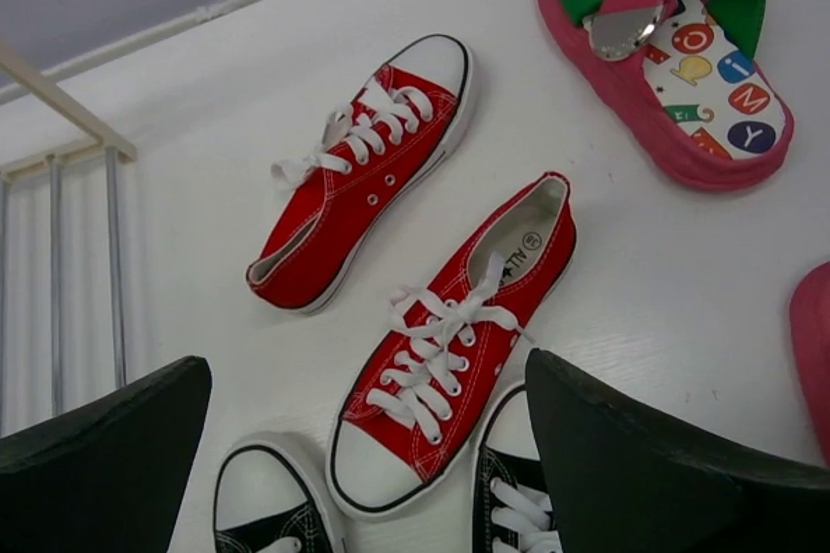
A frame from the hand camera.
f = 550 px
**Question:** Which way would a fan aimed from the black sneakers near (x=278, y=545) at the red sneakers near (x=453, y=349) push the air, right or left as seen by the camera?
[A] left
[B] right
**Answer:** [B]

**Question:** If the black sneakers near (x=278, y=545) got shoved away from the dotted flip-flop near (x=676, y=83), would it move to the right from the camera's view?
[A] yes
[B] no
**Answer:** [B]

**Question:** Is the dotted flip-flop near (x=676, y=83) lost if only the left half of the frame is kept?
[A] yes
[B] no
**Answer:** [A]

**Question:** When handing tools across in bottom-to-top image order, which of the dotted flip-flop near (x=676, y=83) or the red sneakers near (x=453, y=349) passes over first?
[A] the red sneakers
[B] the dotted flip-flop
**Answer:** [A]

